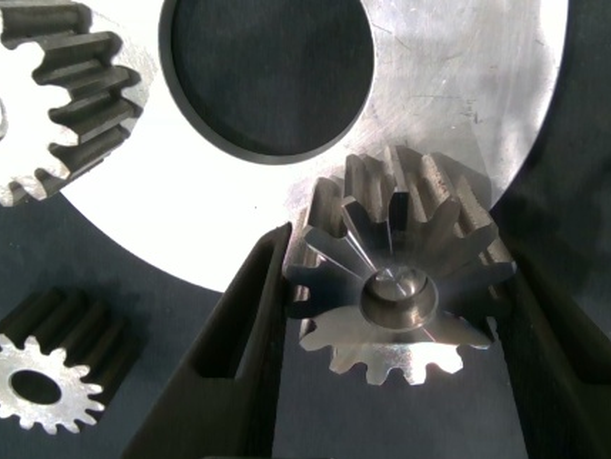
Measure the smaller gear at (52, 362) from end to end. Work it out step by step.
Actual span ≈ 4.7 cm
Edge pixels: (9, 417), (100, 302)
Span in the image = √((100 − 9)² + (417 − 302)²) = 147 px
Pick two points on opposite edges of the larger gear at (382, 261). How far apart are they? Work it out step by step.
Actual span ≈ 4.0 cm
Edge pixels: (302, 233), (480, 296)
Span in the image = √((480 − 302)² + (296 − 233)²) = 189 px
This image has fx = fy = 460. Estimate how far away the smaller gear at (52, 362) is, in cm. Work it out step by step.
Depth = focal length × actual span ÷ span in the image = 460 × 4.7 ÷ 147 = 14.7 cm
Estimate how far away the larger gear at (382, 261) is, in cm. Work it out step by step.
Depth = focal length × actual span ÷ span in the image = 460 × 4.0 ÷ 189 = 9.7 cm
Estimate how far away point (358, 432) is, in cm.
18.3
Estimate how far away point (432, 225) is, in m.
0.092
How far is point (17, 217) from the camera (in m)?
0.141
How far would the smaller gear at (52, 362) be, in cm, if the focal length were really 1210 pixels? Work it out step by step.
Depth = focal length × actual span ÷ span in the image = 1210 × 4.7 ÷ 147 = 38.7 cm
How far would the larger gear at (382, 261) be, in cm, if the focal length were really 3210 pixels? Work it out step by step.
Depth = focal length × actual span ÷ span in the image = 3210 × 4.0 ÷ 189 = 67.9 cm
